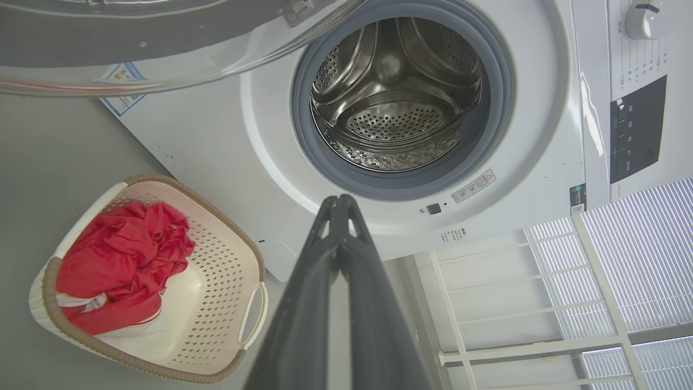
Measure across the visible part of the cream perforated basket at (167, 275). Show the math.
True size: about 24.9 cm
Edges: (111, 359), (213, 207)
Apparent size = sqrt((213 - 111)^2 + (359 - 207)^2) = 183 px
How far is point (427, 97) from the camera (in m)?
0.78
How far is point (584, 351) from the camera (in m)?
1.49
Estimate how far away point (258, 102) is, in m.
0.45
